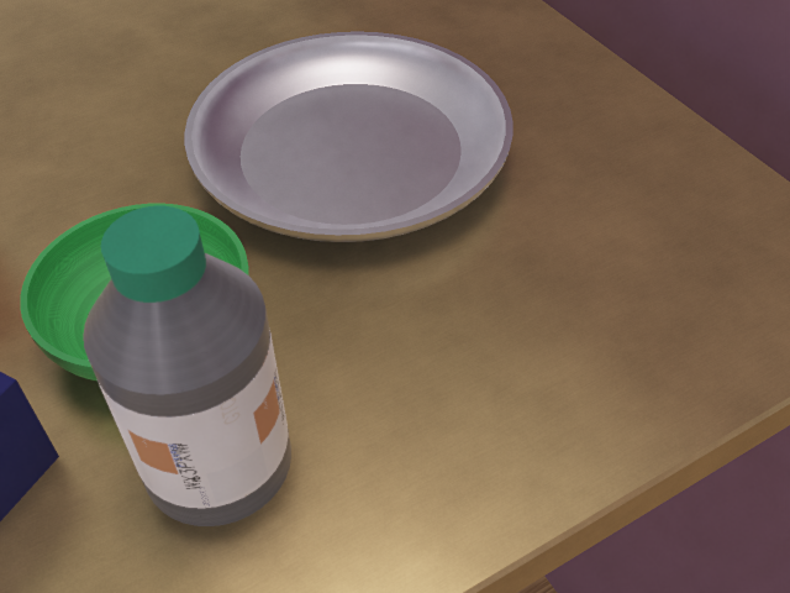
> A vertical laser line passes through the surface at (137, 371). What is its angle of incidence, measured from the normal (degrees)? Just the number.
55
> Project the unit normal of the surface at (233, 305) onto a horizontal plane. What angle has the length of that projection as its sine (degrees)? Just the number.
55
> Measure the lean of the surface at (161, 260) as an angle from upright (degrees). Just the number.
90
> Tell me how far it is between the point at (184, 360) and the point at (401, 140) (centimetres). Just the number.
26
